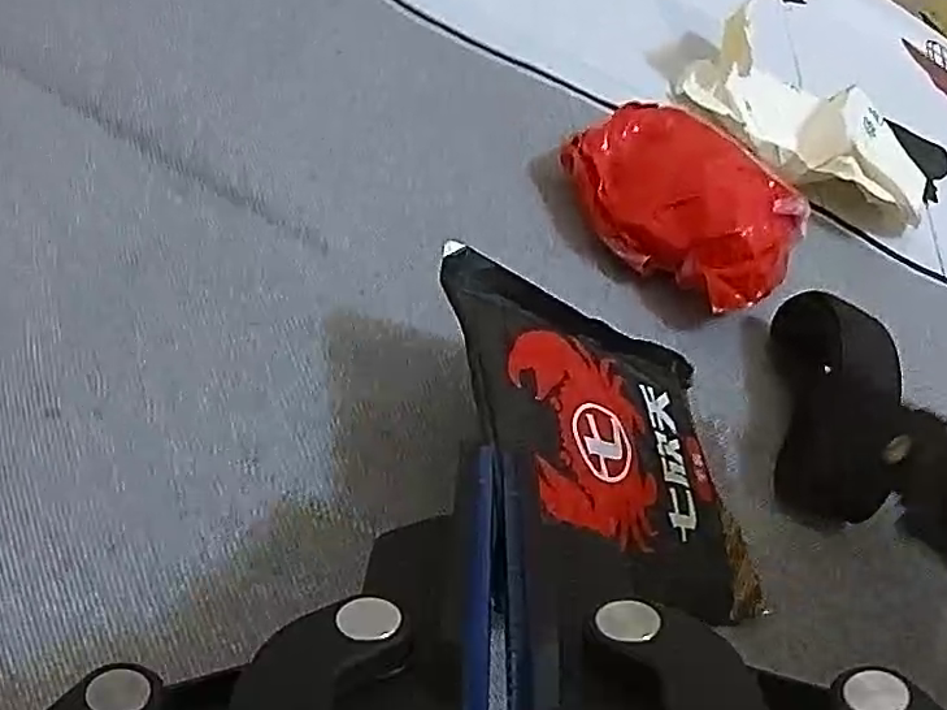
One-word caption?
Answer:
Gripper
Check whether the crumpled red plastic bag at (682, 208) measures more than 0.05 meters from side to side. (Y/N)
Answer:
Y
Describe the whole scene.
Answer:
A gripper with blue-edged jaws reaches in from the bottom over a grey fabric-like surface, next to a black packet with a red emblem and white Chinese characters. Beyond it are a crumpled red plastic bundle, a curled black band and a crumpled cream wrapper. A white sheet with a dark edge line covers the upper right corner.
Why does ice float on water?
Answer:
Ice is less dense than liquid water.
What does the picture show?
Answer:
A gripper is positioned at a black packet with a red design, with a red plastic bundle and other items nearby on a grey surface.
